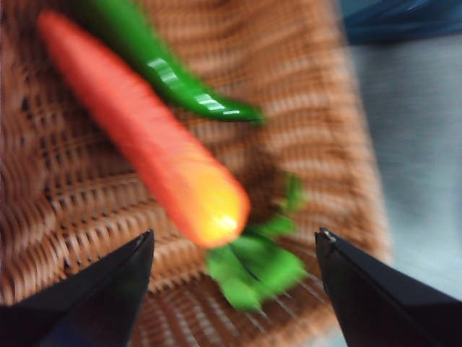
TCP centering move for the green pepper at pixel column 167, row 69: 4 centimeters left, 6 centimeters up
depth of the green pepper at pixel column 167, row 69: 17 centimeters
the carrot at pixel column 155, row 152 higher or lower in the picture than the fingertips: higher
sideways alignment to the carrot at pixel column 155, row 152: 4 centimeters left
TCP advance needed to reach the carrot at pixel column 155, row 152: 4 centimeters
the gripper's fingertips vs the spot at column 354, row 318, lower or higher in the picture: higher
